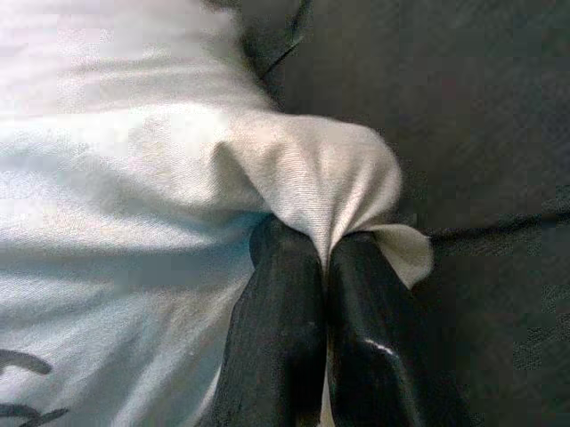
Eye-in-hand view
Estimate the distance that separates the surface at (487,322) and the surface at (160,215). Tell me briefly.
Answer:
Roughly 133 mm in a straight line.
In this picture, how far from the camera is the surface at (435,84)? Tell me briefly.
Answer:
It's about 172 mm away.
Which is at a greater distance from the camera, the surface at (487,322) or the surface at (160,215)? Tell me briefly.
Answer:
The surface at (487,322) is the more distant one.
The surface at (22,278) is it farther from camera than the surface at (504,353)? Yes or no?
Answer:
no
